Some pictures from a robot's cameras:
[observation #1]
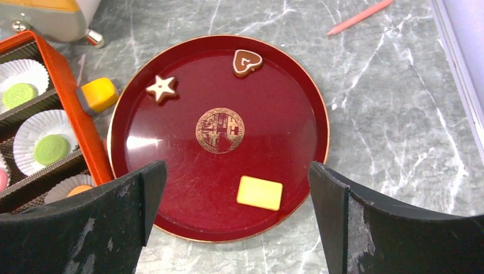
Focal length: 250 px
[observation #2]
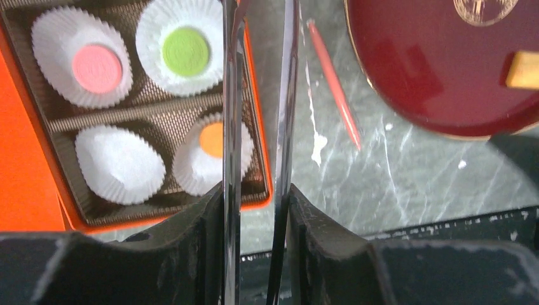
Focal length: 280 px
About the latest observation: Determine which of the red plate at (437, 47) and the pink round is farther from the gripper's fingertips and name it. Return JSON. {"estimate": "red plate"}
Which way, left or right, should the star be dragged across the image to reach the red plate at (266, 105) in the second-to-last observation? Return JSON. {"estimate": "right"}
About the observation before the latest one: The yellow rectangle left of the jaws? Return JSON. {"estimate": false}
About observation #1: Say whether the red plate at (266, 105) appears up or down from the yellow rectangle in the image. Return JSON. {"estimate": "up"}
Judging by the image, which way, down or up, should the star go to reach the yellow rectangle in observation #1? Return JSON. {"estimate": "down"}
